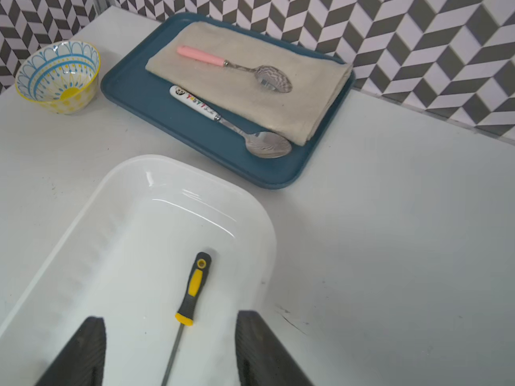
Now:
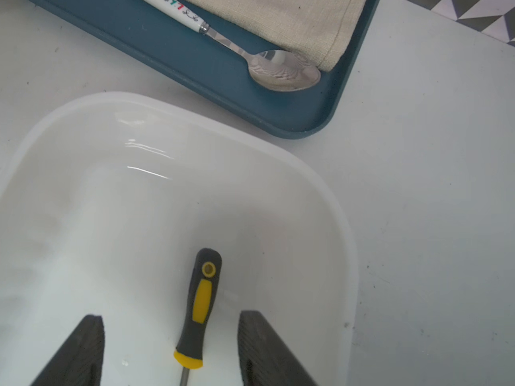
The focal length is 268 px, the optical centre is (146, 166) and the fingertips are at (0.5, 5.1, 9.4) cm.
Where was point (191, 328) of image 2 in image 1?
[187, 299]
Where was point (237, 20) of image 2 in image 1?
[240, 113]
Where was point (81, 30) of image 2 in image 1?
[141, 119]
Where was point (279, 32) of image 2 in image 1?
[266, 121]
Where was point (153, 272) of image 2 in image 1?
[167, 264]
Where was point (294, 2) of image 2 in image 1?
[280, 101]
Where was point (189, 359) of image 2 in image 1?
[185, 318]
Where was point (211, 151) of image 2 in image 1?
[205, 189]
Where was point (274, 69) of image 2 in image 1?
[260, 144]
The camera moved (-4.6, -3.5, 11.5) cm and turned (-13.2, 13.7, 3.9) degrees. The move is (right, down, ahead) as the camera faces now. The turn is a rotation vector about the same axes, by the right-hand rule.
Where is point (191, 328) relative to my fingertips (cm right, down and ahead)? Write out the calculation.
In image 1: (187, 299)
Lens distortion: small
With the camera's turn undone = (187, 299) rotated by (13.2, -13.7, -3.9) degrees = (128, 227)
Parallax in y = 227 - 328 = -101 px
Pixels from centre = 227 - 166 = 61 px
Depth = (focal length * move down - pixels from centre * move ahead) / parallax = (268 * (-3.5) - 61 * 11.5) / (-101) = (-938 - 701.5) / (-101) = -1639.5 / (-101) = 16.2 cm
Right of the camera ≈ 2.7 cm
Down from the camera ≈ 9.1 cm
Offset = (right, down, depth) - fingertips = (2.7, 9.1, 16.2) - (0.5, 5.1, 9.4) = (2.2, 4.0, 6.8) cm
Is that point where the fingertips would close? no
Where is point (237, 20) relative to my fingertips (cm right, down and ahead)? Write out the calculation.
In image 1: (240, 113)
Lens distortion: small
With the camera's turn undone = (240, 113) rotated by (13.2, -13.7, -3.9) degrees = (171, 45)
Parallax in x = 171 - 237 = -66 px
Pixels from centre = 171 - 146 = 25 px
Depth = (focal length * move right - pixels from centre * move ahead) / parallax = (268 * (-4.6) - 25 * 11.5) / (-66) = (-1232.8 - 287.5) / (-66) = -1520.3 / (-66) = 23.0 cm
Right of the camera ≈ 7.8 cm
Down from the camera ≈ -11.8 cm
Offset = (right, down, depth) - fingertips = (7.8, -11.8, 23.0) - (0.5, 5.1, 9.4) = (7.3, -16.9, 13.6) cm
Is that point where the fingertips would close? no
